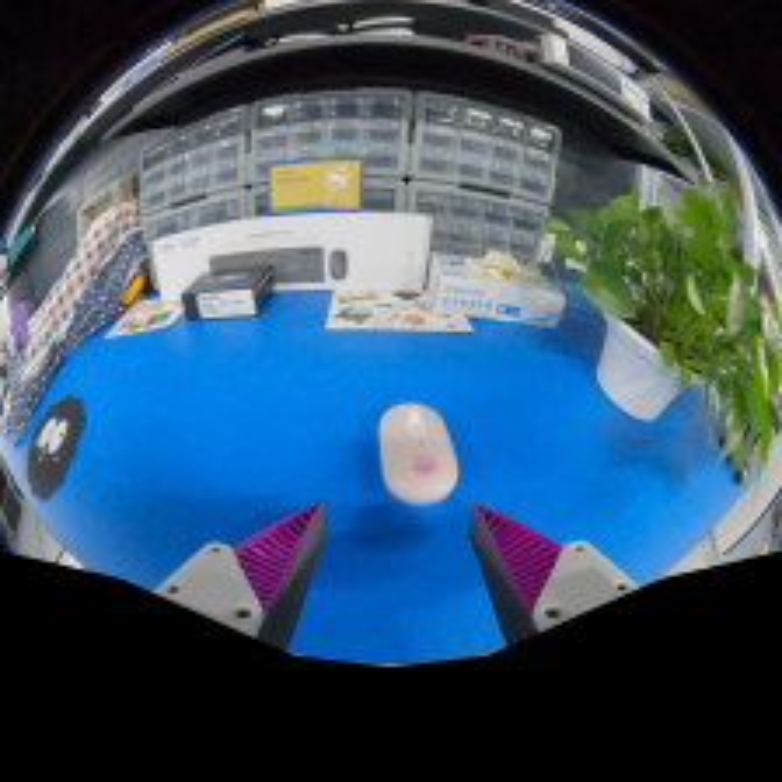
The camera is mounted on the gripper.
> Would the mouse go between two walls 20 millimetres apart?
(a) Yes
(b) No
b
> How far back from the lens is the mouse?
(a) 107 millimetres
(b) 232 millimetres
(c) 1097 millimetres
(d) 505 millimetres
b
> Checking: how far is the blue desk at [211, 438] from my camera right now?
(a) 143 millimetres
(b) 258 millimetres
b
